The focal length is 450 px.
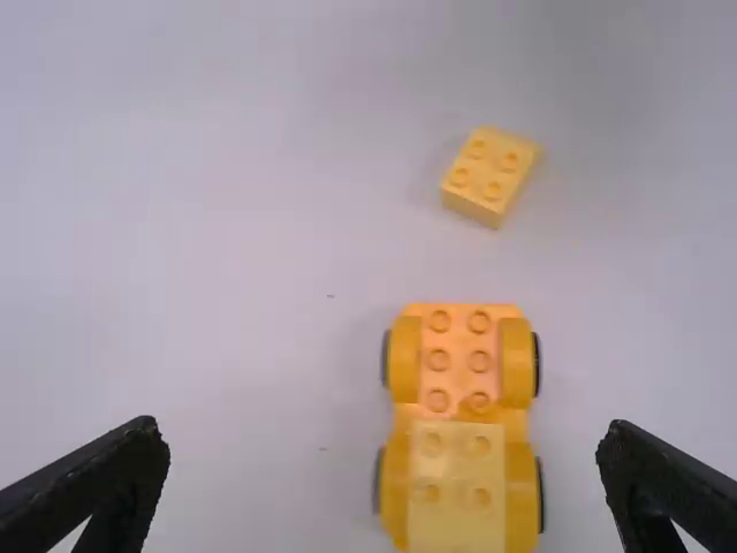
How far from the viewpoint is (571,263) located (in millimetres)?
203

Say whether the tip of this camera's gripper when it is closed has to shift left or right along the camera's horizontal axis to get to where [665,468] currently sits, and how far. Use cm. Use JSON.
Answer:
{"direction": "right", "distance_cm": 4.7}

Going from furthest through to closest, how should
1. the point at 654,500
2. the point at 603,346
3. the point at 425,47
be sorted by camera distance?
the point at 425,47
the point at 603,346
the point at 654,500

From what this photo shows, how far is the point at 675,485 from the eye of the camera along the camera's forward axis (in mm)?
71

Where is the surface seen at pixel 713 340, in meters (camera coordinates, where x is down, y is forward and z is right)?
(0.024, 0.182, 0.137)

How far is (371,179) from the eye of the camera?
0.238 m

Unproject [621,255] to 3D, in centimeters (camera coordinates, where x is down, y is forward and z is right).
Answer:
(-1.2, 20.0, 10.9)

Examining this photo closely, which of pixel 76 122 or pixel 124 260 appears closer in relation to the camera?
pixel 124 260

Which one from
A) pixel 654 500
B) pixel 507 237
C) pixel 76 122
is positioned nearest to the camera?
pixel 654 500

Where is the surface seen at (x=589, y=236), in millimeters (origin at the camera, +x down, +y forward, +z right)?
(-20, 206, 97)

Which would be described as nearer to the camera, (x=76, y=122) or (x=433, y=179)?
(x=433, y=179)

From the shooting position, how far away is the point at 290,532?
18.9 cm

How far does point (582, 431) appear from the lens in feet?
0.592

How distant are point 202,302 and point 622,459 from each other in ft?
0.670

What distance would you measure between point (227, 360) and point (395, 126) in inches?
5.97

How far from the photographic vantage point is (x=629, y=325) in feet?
0.624

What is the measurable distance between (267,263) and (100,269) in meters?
0.103

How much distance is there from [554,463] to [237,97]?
26.3cm

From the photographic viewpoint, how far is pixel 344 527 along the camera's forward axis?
0.609 feet

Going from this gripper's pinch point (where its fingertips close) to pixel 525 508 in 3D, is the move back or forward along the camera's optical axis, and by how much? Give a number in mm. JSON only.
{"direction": "forward", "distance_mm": 54}

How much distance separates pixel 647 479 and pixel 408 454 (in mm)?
94

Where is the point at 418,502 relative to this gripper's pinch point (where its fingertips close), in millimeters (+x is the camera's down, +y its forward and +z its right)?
(39, 53, 13)

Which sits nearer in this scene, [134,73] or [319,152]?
[319,152]

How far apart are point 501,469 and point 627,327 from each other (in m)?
0.089

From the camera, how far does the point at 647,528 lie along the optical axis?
0.081 metres

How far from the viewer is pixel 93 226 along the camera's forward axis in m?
0.265

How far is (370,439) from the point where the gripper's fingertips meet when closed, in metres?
0.106
